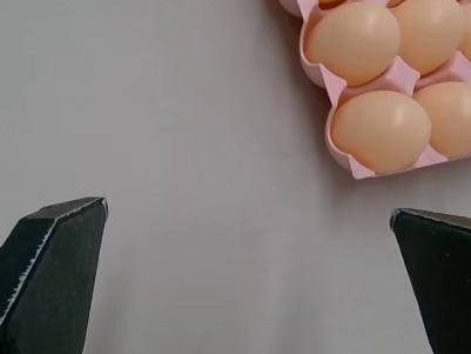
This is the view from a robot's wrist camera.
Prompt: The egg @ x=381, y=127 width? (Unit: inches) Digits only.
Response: 1.6

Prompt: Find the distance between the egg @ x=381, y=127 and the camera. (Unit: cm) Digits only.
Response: 20.9

